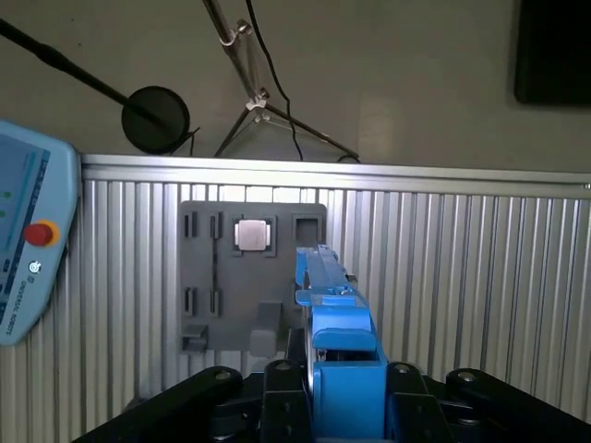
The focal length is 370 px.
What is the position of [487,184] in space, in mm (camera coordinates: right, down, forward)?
(276, -62, 523)

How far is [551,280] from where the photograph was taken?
534mm

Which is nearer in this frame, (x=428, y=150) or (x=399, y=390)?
(x=399, y=390)

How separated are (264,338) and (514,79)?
1405mm

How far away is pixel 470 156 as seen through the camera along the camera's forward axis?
1.317m

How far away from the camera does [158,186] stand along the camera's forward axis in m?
0.513

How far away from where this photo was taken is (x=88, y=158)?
1.670 ft

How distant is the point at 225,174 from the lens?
51.4 cm

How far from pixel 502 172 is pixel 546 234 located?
0.377ft

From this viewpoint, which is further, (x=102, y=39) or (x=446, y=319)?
(x=102, y=39)

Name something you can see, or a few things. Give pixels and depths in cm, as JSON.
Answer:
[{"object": "fixture plate", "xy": [244, 284], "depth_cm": 51.6}, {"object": "teach pendant", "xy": [28, 232], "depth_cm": 45.9}, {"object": "disk", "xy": [334, 305], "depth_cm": 12.3}]

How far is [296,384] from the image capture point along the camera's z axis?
10.1 centimetres

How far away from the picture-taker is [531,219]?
0.528 m

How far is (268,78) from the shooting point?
4.222 feet

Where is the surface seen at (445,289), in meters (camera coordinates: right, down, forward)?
(0.220, 0.091, 0.531)

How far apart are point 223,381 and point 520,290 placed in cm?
55.8

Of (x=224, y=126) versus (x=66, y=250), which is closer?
(x=66, y=250)

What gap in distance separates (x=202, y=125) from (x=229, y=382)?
1283 millimetres
